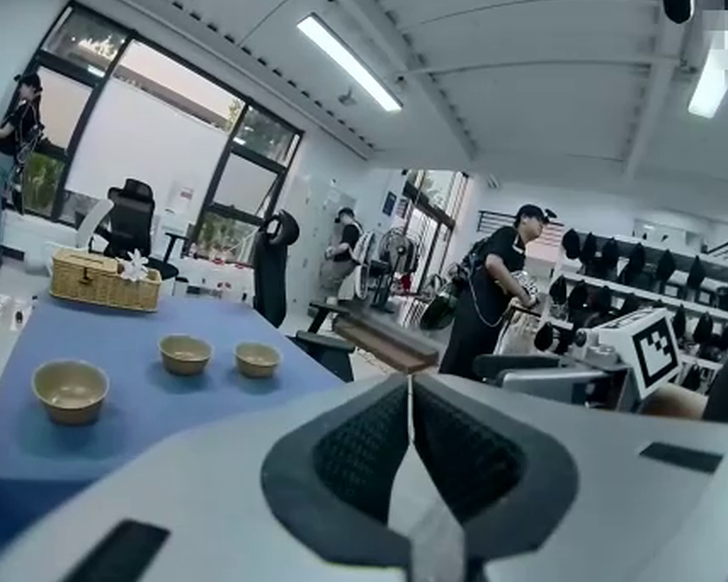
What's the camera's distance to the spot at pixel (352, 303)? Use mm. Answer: I'd estimate 4032 millimeters.
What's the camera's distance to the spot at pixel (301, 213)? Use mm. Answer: I'd estimate 3138 millimeters.
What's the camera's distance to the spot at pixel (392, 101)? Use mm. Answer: I'd estimate 1934 millimeters.
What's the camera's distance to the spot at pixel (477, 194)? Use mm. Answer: I'd estimate 5080 millimeters.
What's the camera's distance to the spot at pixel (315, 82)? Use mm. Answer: I'd estimate 2501 millimeters.
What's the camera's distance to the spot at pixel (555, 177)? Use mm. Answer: I'd estimate 2244 millimeters.
